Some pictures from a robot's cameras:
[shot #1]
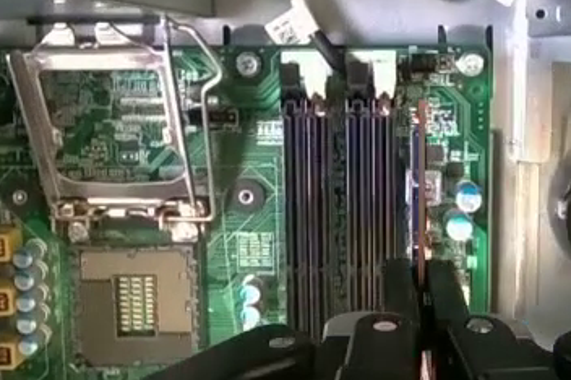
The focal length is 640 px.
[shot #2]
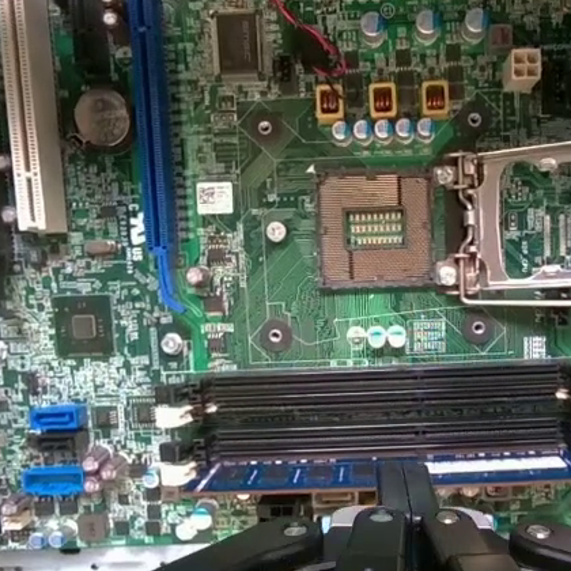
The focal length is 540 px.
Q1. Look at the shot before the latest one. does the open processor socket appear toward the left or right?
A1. Left.

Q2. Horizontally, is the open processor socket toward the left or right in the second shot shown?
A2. Right.

